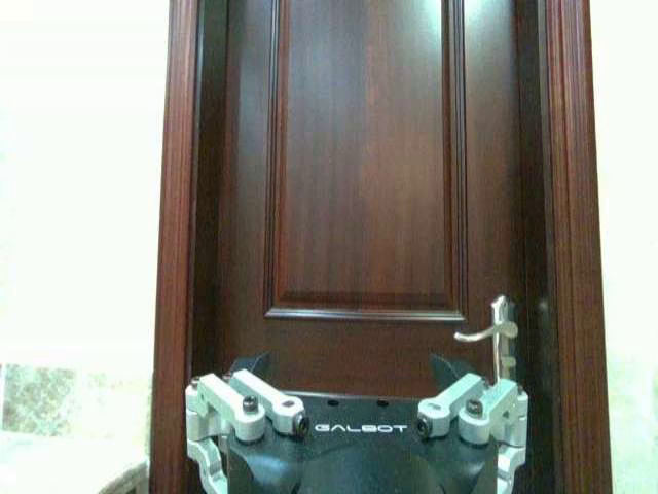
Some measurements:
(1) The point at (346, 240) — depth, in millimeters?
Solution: 765
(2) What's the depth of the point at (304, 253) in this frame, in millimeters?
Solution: 778
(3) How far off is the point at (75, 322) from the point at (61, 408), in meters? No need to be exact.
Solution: 0.14
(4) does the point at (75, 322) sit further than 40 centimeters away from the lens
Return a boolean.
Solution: True
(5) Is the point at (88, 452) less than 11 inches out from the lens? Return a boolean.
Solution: False
